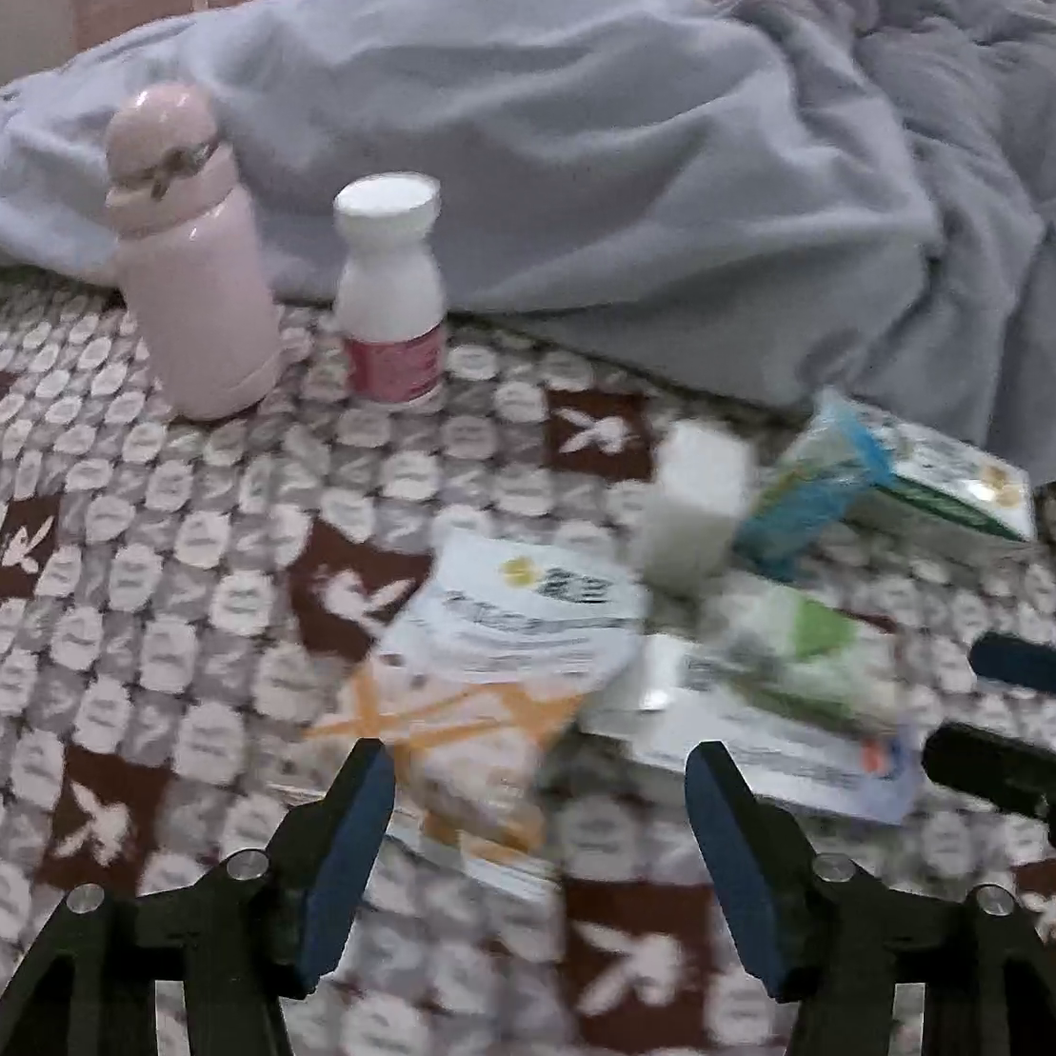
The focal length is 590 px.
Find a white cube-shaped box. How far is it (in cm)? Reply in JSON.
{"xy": [695, 510], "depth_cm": 17.6}
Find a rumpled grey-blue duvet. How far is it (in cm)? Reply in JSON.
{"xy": [690, 182], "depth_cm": 18.5}
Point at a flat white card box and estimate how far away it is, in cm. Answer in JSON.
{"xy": [786, 753], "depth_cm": 17.6}
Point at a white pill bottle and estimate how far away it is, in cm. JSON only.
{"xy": [395, 287], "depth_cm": 20.7}
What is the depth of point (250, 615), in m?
0.200
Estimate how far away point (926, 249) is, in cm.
18.3
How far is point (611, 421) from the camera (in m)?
0.273
